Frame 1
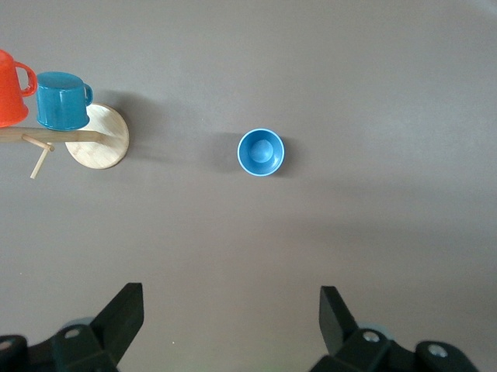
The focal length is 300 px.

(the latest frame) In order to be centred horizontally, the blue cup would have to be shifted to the right.
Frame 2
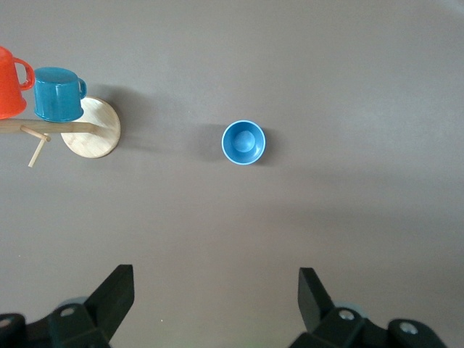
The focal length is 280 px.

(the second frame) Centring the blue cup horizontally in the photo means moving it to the right.
